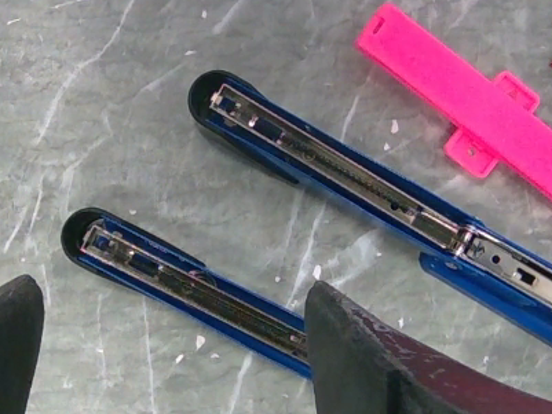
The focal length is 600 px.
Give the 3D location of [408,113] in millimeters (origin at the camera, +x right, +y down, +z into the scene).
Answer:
(65, -47, 310)

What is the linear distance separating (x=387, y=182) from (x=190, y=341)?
0.12 metres

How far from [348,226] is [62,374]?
159mm

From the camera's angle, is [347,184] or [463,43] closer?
[347,184]

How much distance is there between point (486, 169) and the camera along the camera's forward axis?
30.4 centimetres

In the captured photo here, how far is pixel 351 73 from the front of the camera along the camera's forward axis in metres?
0.31

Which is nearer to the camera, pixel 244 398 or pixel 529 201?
pixel 244 398

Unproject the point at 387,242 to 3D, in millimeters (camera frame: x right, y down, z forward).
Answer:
(54, 18, 306)

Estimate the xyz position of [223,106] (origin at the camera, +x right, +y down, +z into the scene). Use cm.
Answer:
(-2.4, -4.5, 26.8)

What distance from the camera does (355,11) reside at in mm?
308

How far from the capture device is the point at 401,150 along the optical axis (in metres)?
0.31

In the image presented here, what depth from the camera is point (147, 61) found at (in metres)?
0.29

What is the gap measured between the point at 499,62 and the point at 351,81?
76 millimetres

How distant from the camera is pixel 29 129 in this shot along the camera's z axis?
0.28 metres

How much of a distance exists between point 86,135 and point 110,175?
2.3 cm

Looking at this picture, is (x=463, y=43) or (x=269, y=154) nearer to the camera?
(x=269, y=154)

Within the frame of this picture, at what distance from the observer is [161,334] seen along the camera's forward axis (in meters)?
0.29

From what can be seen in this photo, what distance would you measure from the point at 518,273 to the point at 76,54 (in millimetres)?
235

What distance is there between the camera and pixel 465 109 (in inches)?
11.61

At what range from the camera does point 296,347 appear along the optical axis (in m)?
0.28

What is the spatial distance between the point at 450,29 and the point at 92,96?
183mm
